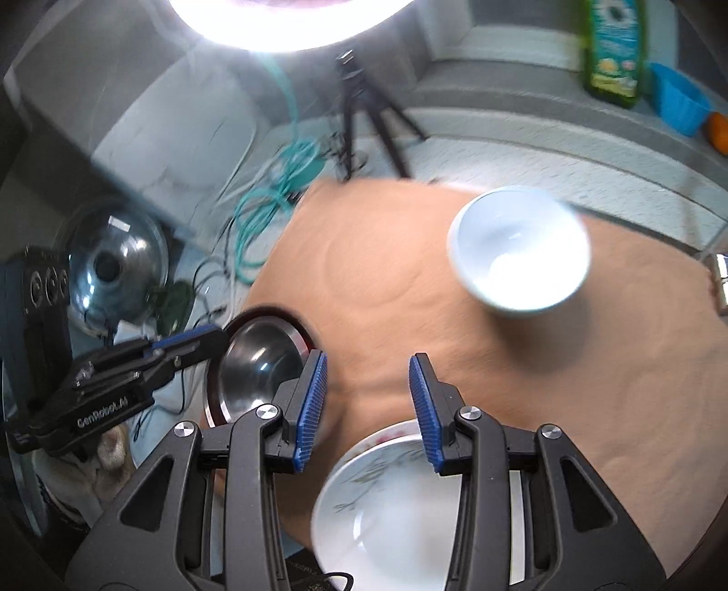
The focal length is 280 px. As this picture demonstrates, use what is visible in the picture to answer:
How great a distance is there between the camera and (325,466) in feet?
0.757

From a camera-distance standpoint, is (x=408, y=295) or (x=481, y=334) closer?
(x=481, y=334)

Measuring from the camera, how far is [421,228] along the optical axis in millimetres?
291

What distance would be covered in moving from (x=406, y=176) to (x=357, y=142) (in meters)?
0.192

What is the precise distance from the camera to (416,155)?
38.9 cm

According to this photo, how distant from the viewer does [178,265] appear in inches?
21.70

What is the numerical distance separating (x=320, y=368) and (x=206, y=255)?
0.512 m

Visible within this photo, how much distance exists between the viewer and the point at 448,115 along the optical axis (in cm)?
34.1

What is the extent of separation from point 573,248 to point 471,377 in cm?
13.2

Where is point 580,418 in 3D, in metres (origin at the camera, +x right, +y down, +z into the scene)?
(0.175, 0.106, 0.159)

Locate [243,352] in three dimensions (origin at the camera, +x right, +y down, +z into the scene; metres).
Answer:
(-0.115, 0.060, 0.244)

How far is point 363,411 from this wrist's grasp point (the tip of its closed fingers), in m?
0.134

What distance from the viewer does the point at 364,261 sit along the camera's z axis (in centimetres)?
30.3

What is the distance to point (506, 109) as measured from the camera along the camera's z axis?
0.290 m

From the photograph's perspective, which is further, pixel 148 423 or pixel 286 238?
pixel 148 423

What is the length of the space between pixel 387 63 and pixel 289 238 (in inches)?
11.39

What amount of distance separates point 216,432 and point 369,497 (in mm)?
173

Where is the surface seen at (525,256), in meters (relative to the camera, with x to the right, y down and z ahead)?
(0.137, -0.028, 0.212)

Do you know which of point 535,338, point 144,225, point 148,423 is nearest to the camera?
point 535,338

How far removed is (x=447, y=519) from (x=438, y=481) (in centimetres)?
4.0

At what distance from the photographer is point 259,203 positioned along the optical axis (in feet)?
1.588

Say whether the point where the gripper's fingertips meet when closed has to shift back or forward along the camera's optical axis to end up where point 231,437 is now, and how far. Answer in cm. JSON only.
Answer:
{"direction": "back", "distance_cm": 6.6}

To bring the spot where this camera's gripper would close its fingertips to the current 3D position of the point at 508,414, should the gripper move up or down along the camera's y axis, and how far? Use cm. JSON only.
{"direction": "down", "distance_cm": 6.5}

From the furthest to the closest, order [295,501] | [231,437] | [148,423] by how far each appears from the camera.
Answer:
1. [148,423]
2. [295,501]
3. [231,437]

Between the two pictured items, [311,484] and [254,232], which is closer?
[311,484]

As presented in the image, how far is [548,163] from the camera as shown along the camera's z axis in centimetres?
29.6

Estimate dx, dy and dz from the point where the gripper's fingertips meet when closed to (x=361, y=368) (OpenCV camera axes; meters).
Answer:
(-0.005, 0.038, 0.127)
